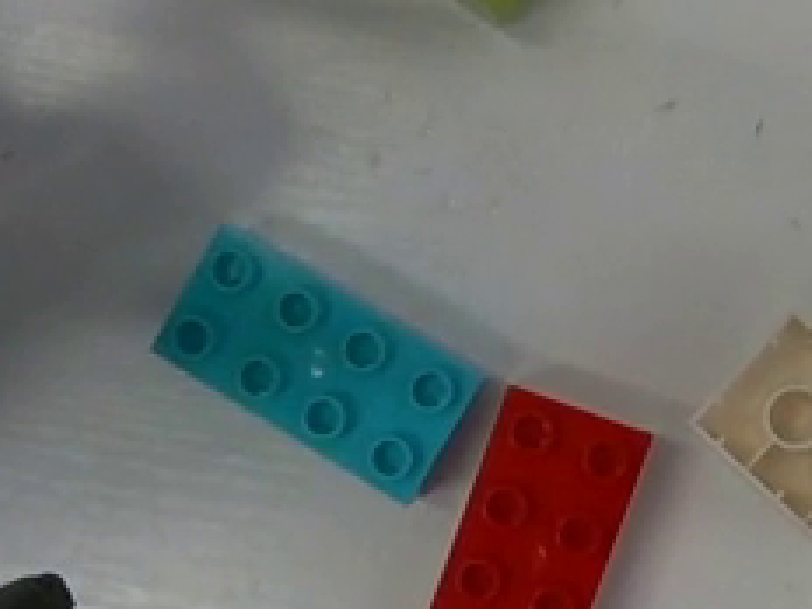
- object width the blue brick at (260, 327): 0.030 m
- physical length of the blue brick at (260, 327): 0.063 m
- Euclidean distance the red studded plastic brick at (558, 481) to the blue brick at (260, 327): 0.069 m
